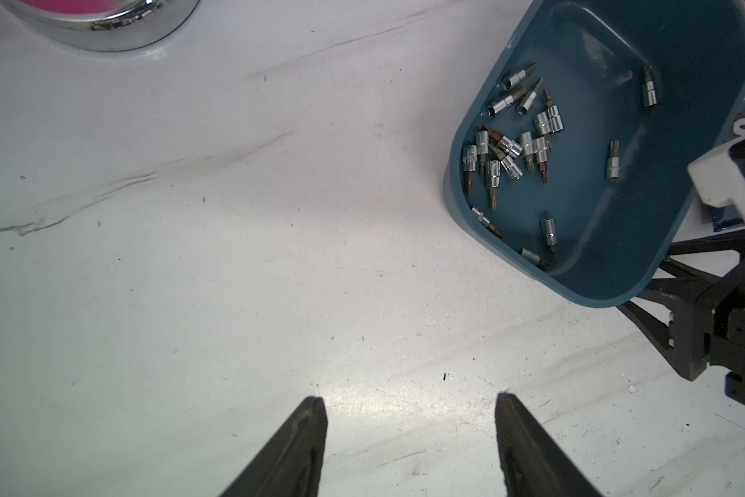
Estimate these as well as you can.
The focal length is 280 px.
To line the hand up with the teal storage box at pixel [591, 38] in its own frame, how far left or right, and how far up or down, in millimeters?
Go 178 millimeters right and 129 millimeters up.

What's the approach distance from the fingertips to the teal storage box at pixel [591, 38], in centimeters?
24.8 centimeters in the pointing direction.

